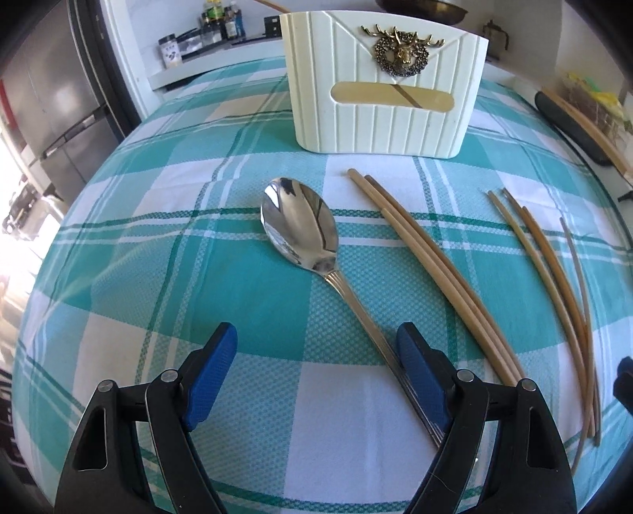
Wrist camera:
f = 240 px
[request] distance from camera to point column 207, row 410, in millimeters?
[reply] Along the camera's viewing axis, point column 207, row 410 is 73 mm out.
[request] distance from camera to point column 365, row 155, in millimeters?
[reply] Along the camera's viewing axis, point column 365, row 155 is 194 mm out.
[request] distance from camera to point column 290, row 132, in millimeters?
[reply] Along the camera's viewing axis, point column 290, row 132 is 223 mm out.
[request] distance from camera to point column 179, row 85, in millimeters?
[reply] Along the camera's viewing axis, point column 179, row 85 is 490 mm out.
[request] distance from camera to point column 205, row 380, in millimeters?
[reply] Along the camera's viewing axis, point column 205, row 380 is 76 mm out.
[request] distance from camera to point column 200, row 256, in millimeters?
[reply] Along the camera's viewing axis, point column 200, row 256 is 151 mm out.
